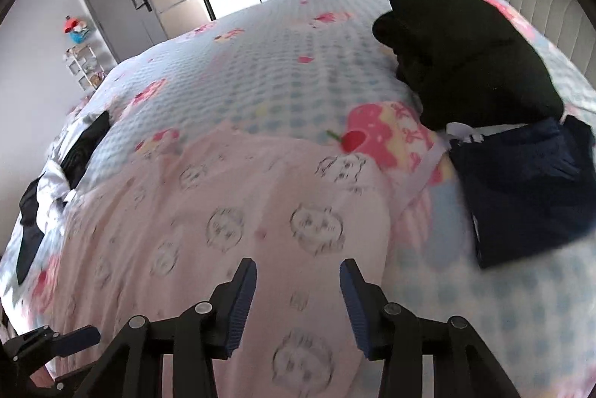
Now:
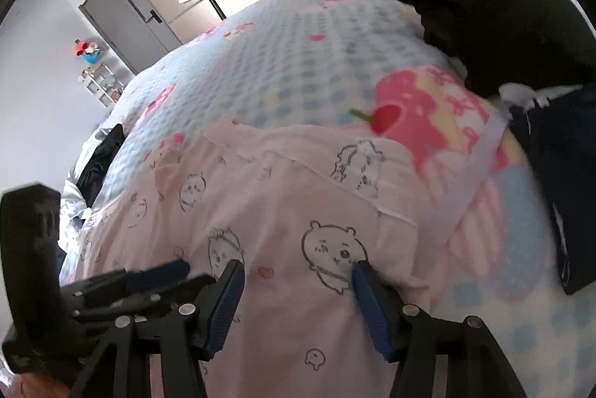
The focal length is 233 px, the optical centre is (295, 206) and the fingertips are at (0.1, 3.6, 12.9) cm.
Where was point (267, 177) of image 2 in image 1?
[263, 171]
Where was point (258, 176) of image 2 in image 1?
[254, 170]
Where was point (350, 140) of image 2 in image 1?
[329, 153]
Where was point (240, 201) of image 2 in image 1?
[240, 188]
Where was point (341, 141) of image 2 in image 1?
[323, 153]
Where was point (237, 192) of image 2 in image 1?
[237, 182]
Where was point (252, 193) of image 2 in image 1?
[251, 183]
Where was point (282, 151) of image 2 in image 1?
[275, 154]
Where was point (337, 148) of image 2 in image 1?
[319, 157]
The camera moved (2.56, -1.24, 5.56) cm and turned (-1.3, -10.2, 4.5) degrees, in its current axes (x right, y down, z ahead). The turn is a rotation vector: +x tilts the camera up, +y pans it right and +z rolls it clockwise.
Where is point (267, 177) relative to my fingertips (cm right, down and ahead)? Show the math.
In image 1: (263, 171)
Lens distortion: small
Without the rotation = (263, 171) rotated by (1.3, 10.2, -4.5) degrees = (302, 167)
Disparity in x = 302 - 267 = 35 px
Pixels from centre = 302 - 295 = 7 px
Depth = (focal length * move right - pixels from centre * move ahead) / disparity = (233 * 2.56 - 7 * 5.56) / 35 = (596.48 - 38.92) / 35 = 557.56 / 35 = 15.9 cm
Right of the camera = (x - centre x) * depth / focal length = (267 - 295) * 15.9 / 233 = -1.9 cm
Down from the camera = (y - centre y) * depth / focal length = (177 - 206) * 15.9 / 233 = -2.0 cm
From the fingertips = (right, down, depth) - fingertips = (-1.9, -2.0, 15.9) - (0.1, 3.6, 12.9) = (-2.0, -5.6, 3.0) cm
If I closed now, would that point be between the fingertips? no
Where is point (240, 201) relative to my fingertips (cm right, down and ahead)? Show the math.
In image 1: (240, 188)
Lens distortion: small
Without the rotation = (240, 188) rotated by (1.3, 10.2, -4.5) degrees = (281, 186)
Disparity in x = 281 - 240 = 41 px
Pixels from centre = 281 - 295 = -14 px
Depth = (focal length * move right - pixels from centre * move ahead) / disparity = (233 * 2.56 - (-14) * 5.56) / 41 = (596.48 - (-77.84)) / 41 = 674.32 / 41 = 16.4 cm
Right of the camera = (x - centre x) * depth / focal length = (240 - 295) * 16.4 / 233 = -3.9 cm
Down from the camera = (y - centre y) * depth / focal length = (201 - 206) * 16.4 / 233 = -0.4 cm
From the fingertips = (right, down, depth) - fingertips = (-3.9, -0.4, 16.4) - (0.1, 3.6, 12.9) = (-4.0, -4.0, 3.5) cm
If I closed now, would that point be between the fingertips? no
